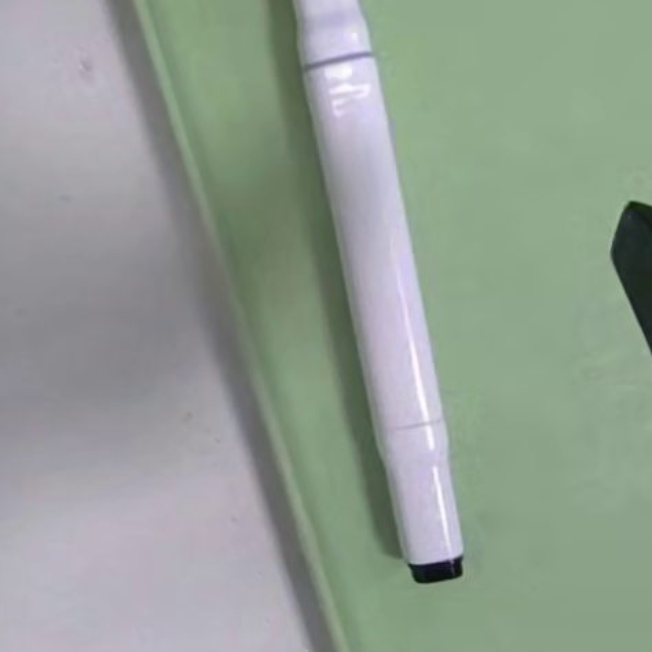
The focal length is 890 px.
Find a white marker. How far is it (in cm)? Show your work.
Pixel: (339, 62)
Edge pixels: (338, 243), (407, 229)
Apparent size = √((407 - 338)² + (243 - 229)²) = 70 px
Physical size ≈ 1.5 cm
Depth = focal length × physical size / apparent size = 890 × 1.5 / 70 = 19.1 cm
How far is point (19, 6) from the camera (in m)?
0.21
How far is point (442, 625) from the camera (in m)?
0.21
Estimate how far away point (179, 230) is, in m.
0.21
